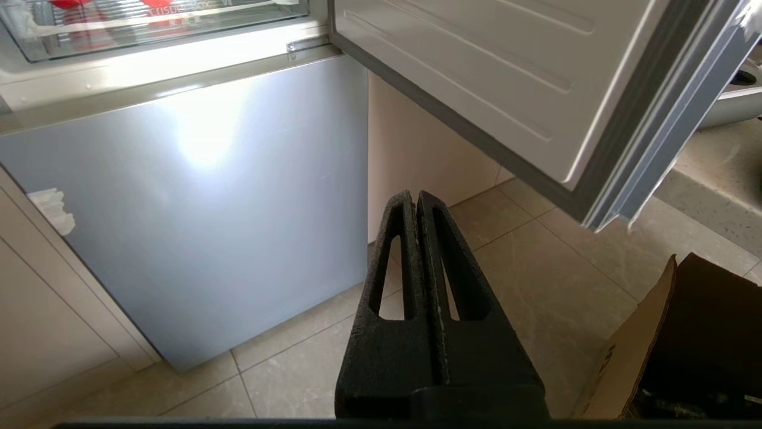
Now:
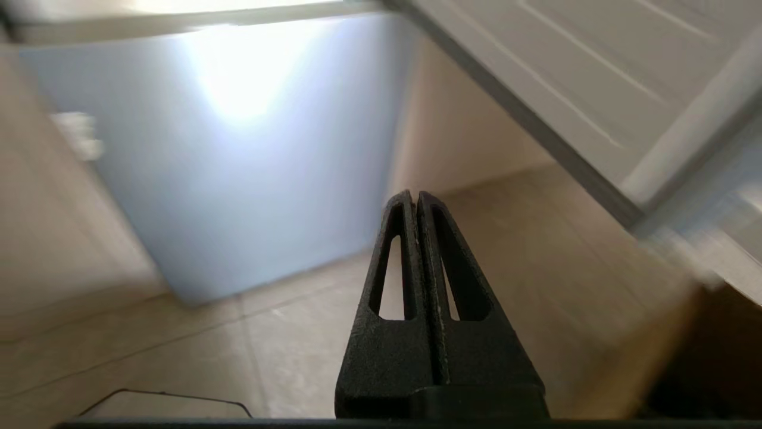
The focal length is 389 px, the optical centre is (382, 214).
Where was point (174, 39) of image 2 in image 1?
[135, 108]
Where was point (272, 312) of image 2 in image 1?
[269, 363]
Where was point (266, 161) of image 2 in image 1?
[241, 211]
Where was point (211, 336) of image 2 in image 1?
[209, 398]
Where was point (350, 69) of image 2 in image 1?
[309, 112]
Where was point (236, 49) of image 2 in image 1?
[196, 109]
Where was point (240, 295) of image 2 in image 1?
[235, 351]
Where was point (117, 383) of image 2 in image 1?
out of view
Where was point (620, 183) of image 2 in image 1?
[562, 175]
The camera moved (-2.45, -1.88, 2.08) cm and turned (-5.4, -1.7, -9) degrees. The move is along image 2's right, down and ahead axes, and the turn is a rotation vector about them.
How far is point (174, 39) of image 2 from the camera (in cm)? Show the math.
Match in image 1: (135, 108)
Lens distortion: small
With the camera's turn undone = (135, 108) rotated by (5.4, 1.7, 9) degrees = (165, 32)
Disparity in x = 165 - 174 = -9 px, too small to triangulate
Estimated depth: about 56.3 cm
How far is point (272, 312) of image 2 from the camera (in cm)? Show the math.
Match in image 1: (269, 363)
Lens distortion: small
With the camera's turn undone = (269, 363) rotated by (5.4, 1.7, 9) degrees = (266, 304)
Disparity in y = 304 - 312 = -8 px, too small to triangulate
Estimated depth: about 112.9 cm
